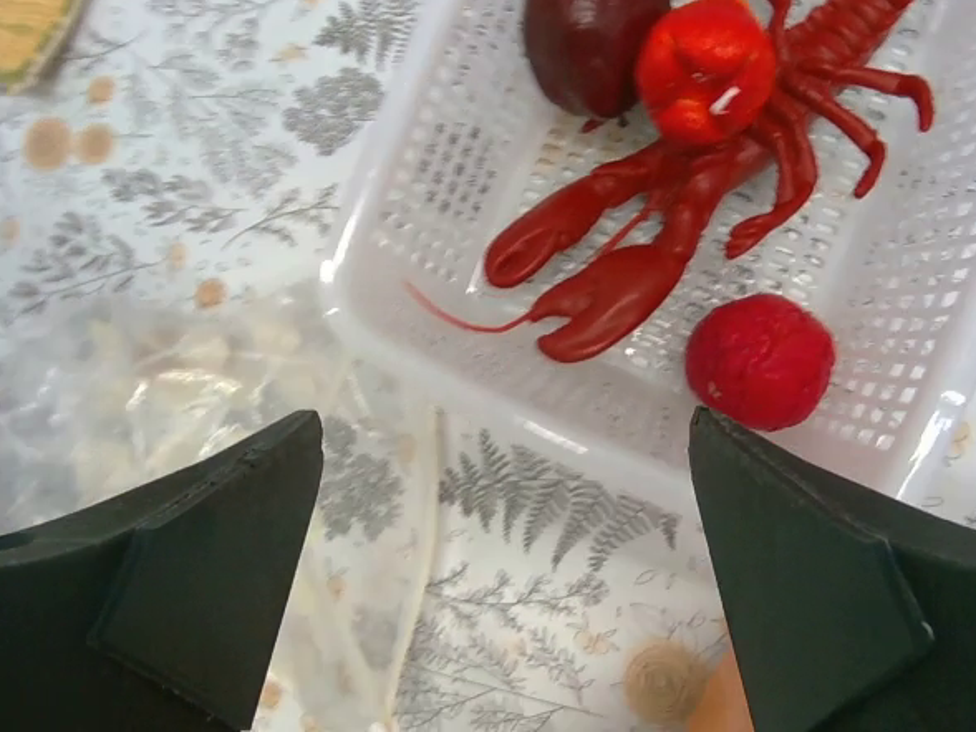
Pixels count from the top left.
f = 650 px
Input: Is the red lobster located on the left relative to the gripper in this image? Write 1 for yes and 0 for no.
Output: 0
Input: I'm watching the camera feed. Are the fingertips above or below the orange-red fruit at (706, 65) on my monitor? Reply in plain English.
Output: In the photo, the fingertips are below the orange-red fruit at (706, 65).
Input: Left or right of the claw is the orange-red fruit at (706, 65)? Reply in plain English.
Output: Right, I think.
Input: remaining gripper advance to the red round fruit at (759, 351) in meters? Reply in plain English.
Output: Something like 0.099 m.
